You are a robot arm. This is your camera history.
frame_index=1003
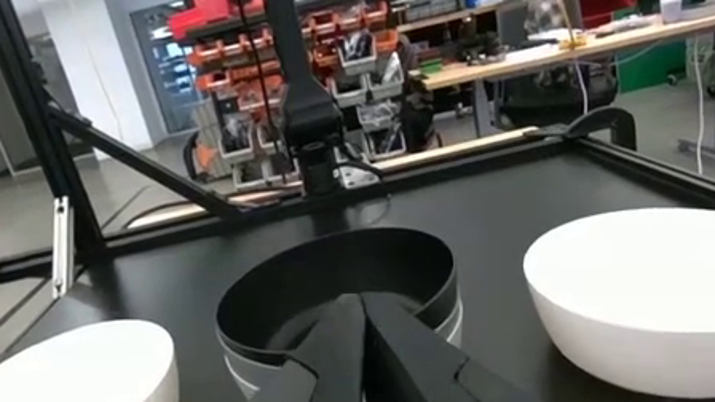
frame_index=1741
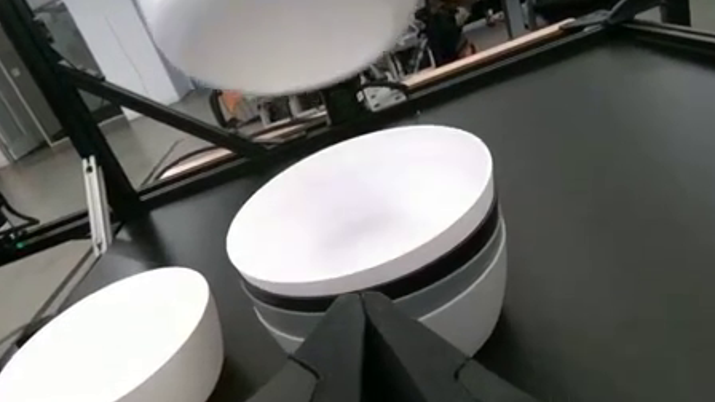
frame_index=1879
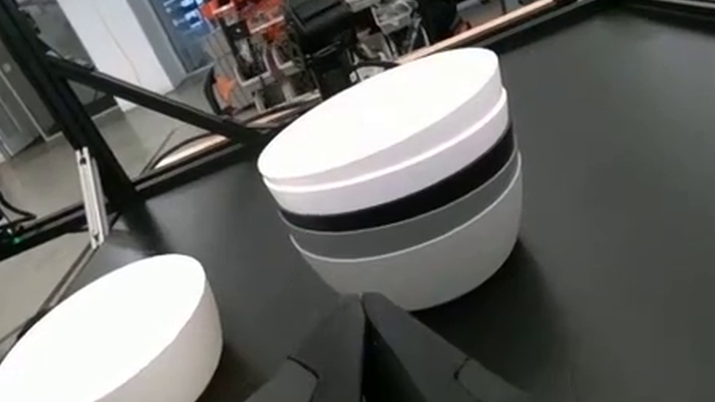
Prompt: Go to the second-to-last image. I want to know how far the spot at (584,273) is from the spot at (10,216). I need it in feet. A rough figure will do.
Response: 3

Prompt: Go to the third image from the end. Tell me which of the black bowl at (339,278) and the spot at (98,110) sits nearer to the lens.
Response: black bowl at (339,278)

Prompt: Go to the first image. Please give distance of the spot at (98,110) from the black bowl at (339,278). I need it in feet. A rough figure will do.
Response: 17

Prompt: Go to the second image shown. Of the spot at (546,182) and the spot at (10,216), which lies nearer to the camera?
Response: spot at (546,182)

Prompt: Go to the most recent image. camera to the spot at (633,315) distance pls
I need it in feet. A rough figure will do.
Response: 1

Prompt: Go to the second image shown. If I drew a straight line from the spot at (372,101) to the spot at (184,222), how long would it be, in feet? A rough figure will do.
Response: 1

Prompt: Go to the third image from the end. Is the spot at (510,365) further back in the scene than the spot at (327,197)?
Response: No.

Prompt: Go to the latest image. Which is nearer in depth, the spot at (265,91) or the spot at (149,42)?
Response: spot at (265,91)

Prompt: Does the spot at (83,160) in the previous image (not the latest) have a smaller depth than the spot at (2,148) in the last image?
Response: Yes.

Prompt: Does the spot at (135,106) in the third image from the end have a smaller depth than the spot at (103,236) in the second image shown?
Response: No.

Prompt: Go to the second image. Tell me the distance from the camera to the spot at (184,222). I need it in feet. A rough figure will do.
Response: 2

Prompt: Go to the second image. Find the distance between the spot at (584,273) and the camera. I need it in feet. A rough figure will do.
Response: 1

